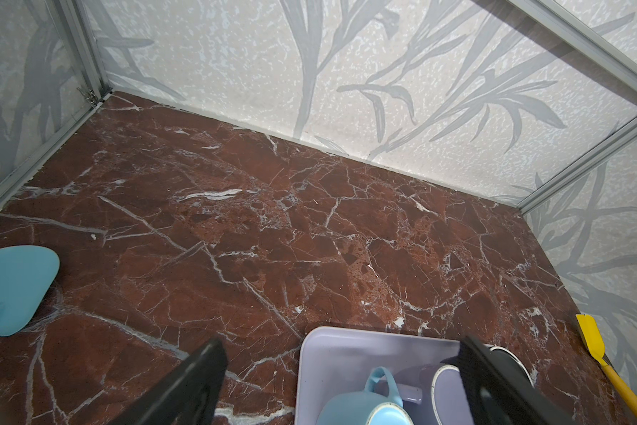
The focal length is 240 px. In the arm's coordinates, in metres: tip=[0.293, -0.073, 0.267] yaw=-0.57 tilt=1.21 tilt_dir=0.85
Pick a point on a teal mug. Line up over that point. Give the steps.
Teal mug: pixel (356, 410)
Going straight down, the gripper lands at: (255, 409)
Offset right in the image ≈ 0.085 m
Offset up in the image ≈ -0.005 m
Image right, in the arm's axes = (cos(yaw), sin(yaw)) = (cos(-0.57), sin(-0.57)) = (0.842, -0.540)
Image up, in the arm's axes = (-sin(yaw), cos(yaw)) = (0.540, 0.842)
Move = offset right × image right + offset up × image up = 0.085 × (0.842, -0.540) + (-0.005) × (0.540, 0.842) = (0.069, -0.050) m
New position = tip + move = (0.293, -0.073) + (0.069, -0.050) = (0.362, -0.123) m
Distance to move = √(0.069² + (-0.050)²) = 0.085 m
Already lined up (within 0.02 m)? 0.085 ≥ 0.02, so no
